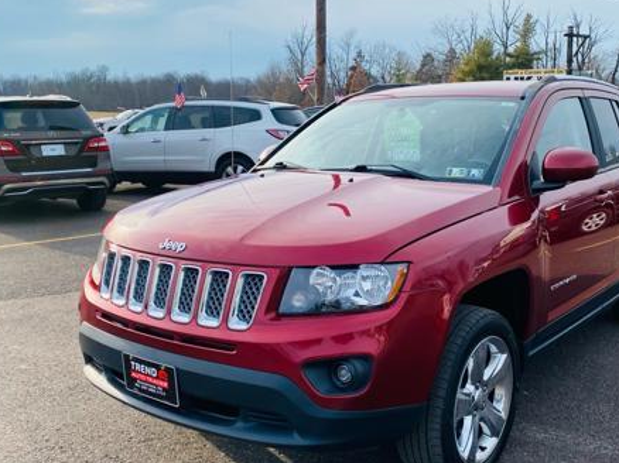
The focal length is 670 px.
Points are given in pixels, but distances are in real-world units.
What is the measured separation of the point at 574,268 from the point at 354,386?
185 cm

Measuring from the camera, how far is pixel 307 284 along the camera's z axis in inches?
98.7

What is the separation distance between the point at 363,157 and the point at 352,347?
166 cm

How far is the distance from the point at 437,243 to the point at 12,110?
896 centimetres

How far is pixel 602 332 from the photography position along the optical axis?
5.01m

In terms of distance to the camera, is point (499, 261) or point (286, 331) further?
point (499, 261)

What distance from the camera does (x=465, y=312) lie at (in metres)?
2.82

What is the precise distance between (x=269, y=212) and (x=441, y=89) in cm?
172

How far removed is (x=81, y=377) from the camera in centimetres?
435

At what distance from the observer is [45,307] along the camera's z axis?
19.6 ft

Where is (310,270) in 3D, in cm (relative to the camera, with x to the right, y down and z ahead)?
(0, 14, 250)

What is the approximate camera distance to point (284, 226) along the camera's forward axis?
2728 mm

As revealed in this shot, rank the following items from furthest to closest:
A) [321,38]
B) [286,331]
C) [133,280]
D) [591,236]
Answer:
[321,38] > [591,236] > [133,280] > [286,331]

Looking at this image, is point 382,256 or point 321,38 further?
point 321,38

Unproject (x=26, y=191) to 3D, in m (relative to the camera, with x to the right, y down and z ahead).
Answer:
(-4.06, -0.58, 10.08)

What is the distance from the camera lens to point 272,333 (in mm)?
2462

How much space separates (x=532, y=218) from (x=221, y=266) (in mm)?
1572

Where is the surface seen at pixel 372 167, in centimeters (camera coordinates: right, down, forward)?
(35, -35, 367)

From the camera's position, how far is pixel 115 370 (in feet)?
9.73

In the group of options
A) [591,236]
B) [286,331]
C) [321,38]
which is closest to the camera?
[286,331]

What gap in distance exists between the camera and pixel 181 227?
2.90 m

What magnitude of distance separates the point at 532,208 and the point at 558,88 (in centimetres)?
102

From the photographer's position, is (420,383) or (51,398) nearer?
(420,383)
